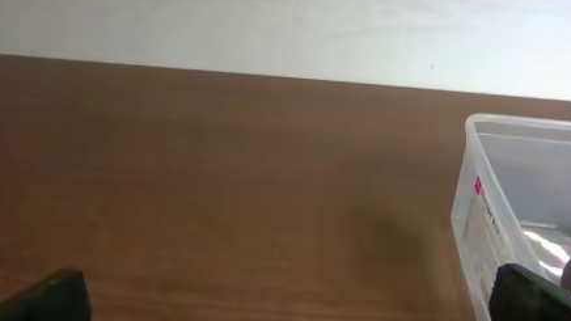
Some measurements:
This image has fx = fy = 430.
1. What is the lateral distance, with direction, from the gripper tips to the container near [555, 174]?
21.4 cm right
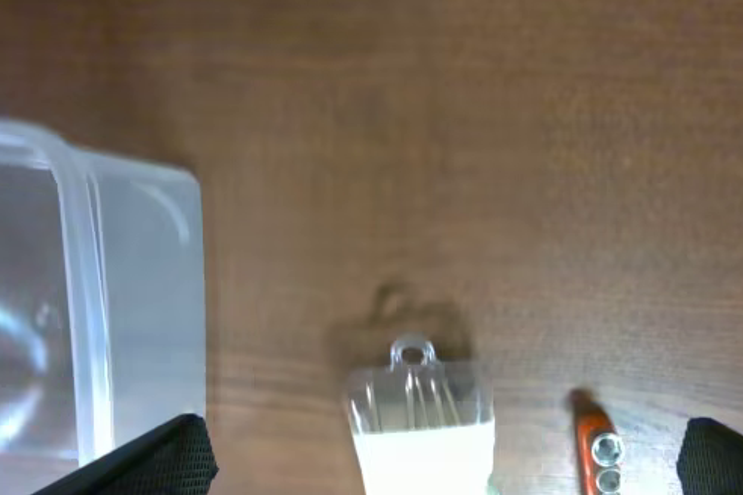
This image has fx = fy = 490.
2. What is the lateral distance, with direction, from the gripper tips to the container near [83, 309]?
11.4 cm left
